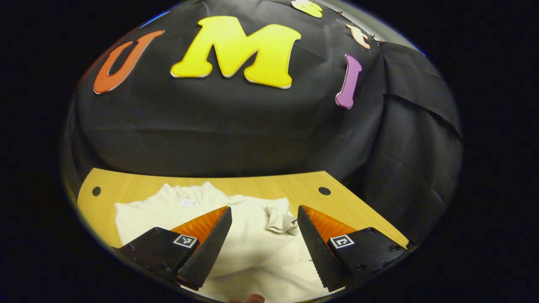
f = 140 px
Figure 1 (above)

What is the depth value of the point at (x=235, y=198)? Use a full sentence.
The camera sees the point at (x=235, y=198) at a depth of 32.7 centimeters.
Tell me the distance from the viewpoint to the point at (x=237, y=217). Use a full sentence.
Looking through the camera, the point at (x=237, y=217) is about 24.4 centimeters away.
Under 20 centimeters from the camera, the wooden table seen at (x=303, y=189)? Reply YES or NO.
NO.
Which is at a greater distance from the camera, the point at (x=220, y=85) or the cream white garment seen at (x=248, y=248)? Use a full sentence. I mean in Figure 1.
Of the point at (x=220, y=85) and the cream white garment seen at (x=248, y=248), the one farther from the camera is the point at (x=220, y=85).
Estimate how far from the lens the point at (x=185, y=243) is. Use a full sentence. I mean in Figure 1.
Seen from the camera, the point at (x=185, y=243) lies at a depth of 5.4 centimeters.
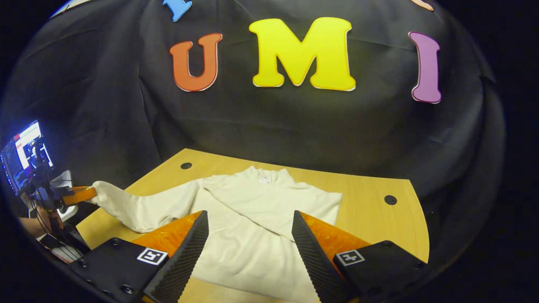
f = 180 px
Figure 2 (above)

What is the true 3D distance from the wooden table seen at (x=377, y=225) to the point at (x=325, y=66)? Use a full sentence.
Between the wooden table seen at (x=377, y=225) and the point at (x=325, y=66), the distance is 57.9 centimeters.
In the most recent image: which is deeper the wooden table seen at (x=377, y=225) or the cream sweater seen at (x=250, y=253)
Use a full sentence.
As for the wooden table seen at (x=377, y=225) and the cream sweater seen at (x=250, y=253), the farther away is the wooden table.
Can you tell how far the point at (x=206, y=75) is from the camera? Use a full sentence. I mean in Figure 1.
Looking through the camera, the point at (x=206, y=75) is about 26.2 centimeters away.
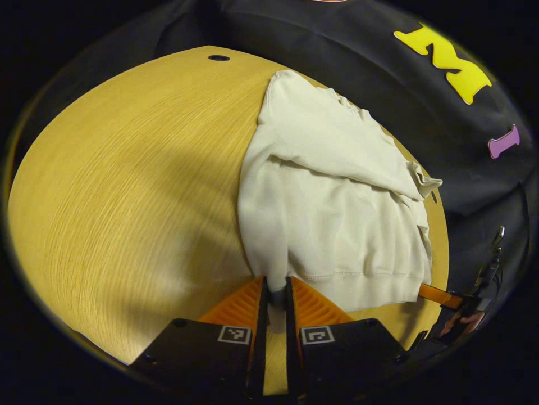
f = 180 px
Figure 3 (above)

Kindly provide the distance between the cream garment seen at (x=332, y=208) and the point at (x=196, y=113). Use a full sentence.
The straight-line distance between the cream garment seen at (x=332, y=208) and the point at (x=196, y=113) is 20.2 centimeters.
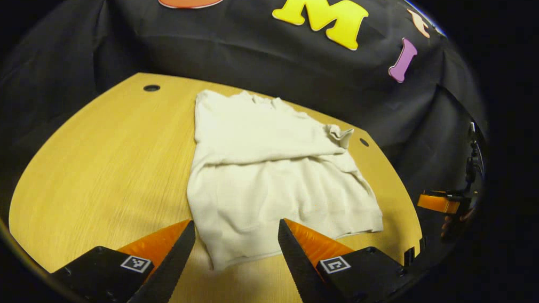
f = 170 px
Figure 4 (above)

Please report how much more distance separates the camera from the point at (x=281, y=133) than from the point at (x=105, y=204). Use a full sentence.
With the point at (x=105, y=204) set to zero depth, the point at (x=281, y=133) sits at 23.8 centimeters.
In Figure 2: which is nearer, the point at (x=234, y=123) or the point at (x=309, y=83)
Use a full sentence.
Out of the point at (x=234, y=123) and the point at (x=309, y=83), closest to the camera is the point at (x=309, y=83).
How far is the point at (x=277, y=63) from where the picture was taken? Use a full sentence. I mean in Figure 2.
Relative to the camera, the point at (x=277, y=63) sits at a depth of 51.9 centimeters.
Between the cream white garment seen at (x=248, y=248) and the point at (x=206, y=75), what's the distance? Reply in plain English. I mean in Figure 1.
Straight-line distance, the cream white garment seen at (x=248, y=248) to the point at (x=206, y=75): 44.2 centimeters.
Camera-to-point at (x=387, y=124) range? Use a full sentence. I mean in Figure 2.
The point at (x=387, y=124) is at a depth of 49.2 centimeters.
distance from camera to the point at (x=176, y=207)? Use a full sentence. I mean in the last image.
The point at (x=176, y=207) appears at a camera distance of 18.3 centimeters.
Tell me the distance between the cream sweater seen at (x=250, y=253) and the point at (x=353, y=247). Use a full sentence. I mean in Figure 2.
In the real scene, the cream sweater seen at (x=250, y=253) and the point at (x=353, y=247) are separated by 32.8 centimeters, point to point.
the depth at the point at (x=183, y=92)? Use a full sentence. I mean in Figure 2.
Looking through the camera, the point at (x=183, y=92) is about 70.9 centimeters away.
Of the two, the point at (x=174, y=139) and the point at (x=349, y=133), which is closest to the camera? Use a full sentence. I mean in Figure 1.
Weighing the point at (x=174, y=139) against the point at (x=349, y=133) for camera distance, the nearer is the point at (x=174, y=139).
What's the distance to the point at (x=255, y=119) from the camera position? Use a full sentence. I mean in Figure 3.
Relative to the camera, the point at (x=255, y=119) sits at a depth of 21.1 centimeters.
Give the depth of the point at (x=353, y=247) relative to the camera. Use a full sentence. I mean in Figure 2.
Seen from the camera, the point at (x=353, y=247) lies at a depth of 8.3 centimeters.
